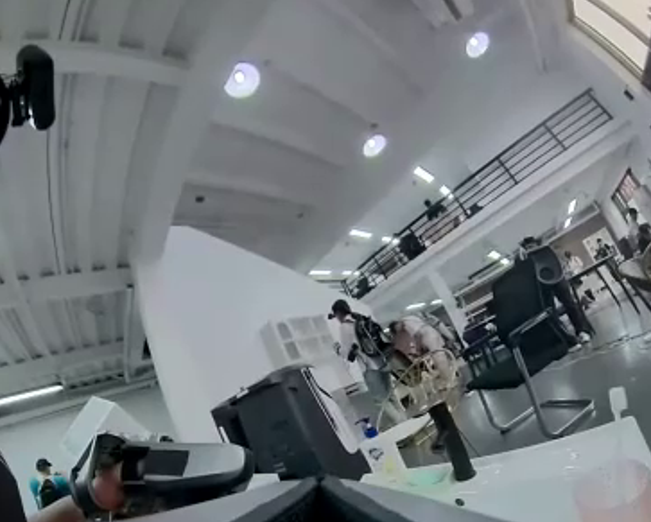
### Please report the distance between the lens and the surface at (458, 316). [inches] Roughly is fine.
213 inches.

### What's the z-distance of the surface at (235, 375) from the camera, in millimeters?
Roughly 2565 millimeters from the viewpoint.

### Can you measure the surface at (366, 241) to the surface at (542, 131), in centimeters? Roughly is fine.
I'd say 517 centimeters.

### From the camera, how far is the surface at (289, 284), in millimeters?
4194 millimeters or so.

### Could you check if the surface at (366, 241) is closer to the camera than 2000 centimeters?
yes

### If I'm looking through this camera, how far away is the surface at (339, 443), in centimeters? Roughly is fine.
Approximately 157 centimeters.

